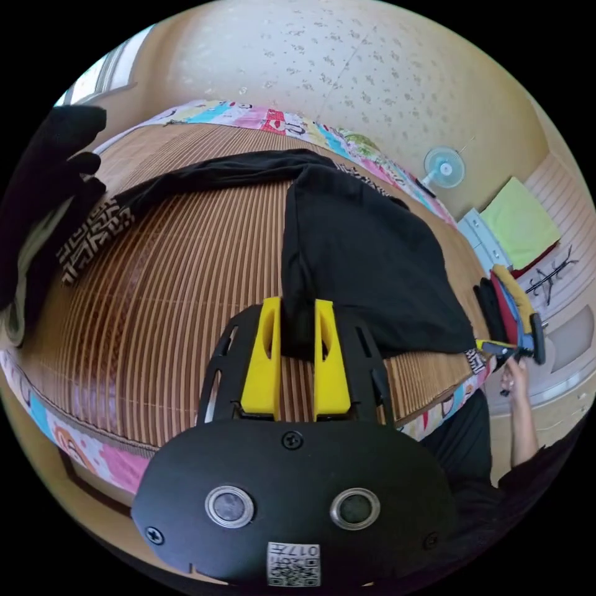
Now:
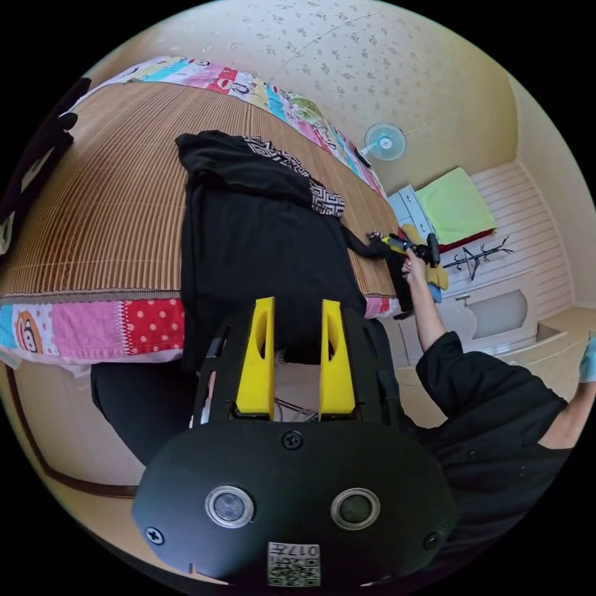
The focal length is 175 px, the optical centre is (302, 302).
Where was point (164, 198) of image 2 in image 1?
[253, 289]
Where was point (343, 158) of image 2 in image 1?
[411, 192]
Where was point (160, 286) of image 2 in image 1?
hidden
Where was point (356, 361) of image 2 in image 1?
on the gripper
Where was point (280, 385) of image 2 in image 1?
hidden
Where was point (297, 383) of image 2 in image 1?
hidden
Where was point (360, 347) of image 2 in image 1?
on the gripper
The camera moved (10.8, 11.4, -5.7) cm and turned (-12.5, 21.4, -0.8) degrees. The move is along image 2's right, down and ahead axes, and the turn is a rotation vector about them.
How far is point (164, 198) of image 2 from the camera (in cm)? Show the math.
In image 1: (253, 289)
Lens distortion: too large to triangulate
Depth ≈ 19.5 cm
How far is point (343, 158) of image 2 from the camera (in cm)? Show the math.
In image 1: (411, 192)
Lens distortion: too large to triangulate
Depth ≈ 86.4 cm
